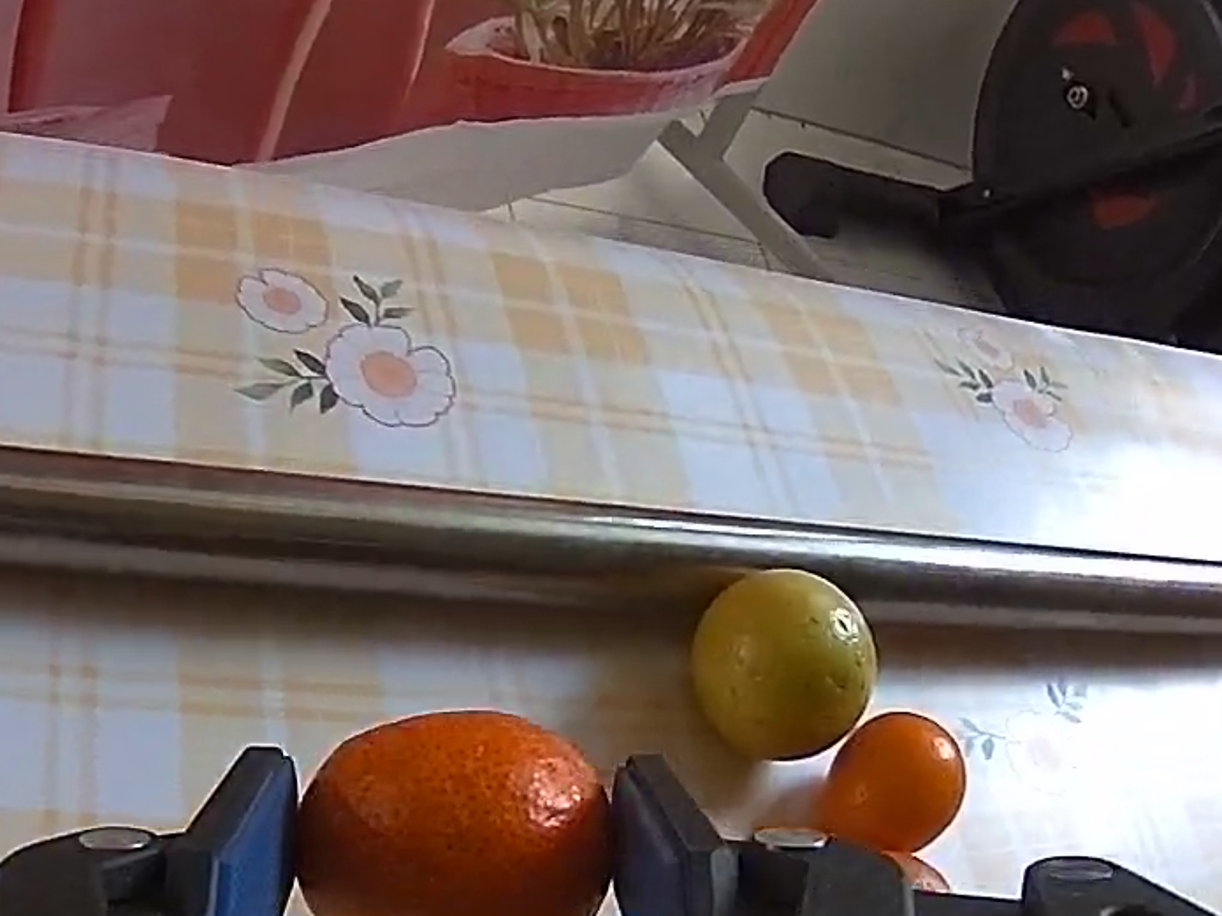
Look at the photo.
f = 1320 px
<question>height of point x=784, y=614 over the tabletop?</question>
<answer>Roughly 4.0 centimeters.</answer>
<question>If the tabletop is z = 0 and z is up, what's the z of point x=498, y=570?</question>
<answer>Roughly 1.9 centimeters.</answer>
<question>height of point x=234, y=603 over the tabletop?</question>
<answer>Roughly 0.0 centimeters.</answer>
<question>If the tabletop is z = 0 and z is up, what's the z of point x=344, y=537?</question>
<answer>Roughly 2.4 centimeters.</answer>
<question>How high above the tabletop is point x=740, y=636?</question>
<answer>Roughly 3.3 centimeters.</answer>
